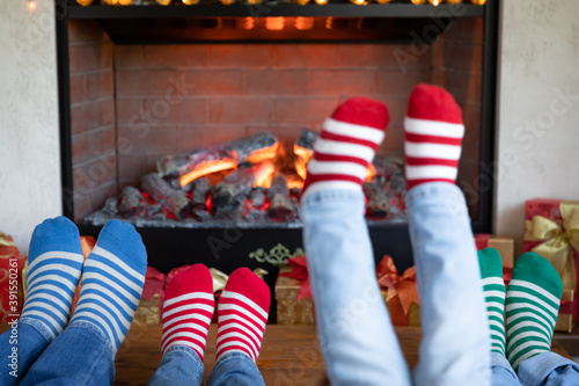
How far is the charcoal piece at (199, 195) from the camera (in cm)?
194.0
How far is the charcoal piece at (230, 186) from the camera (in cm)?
191.8
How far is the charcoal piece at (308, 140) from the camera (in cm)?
203.9
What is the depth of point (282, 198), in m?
1.884
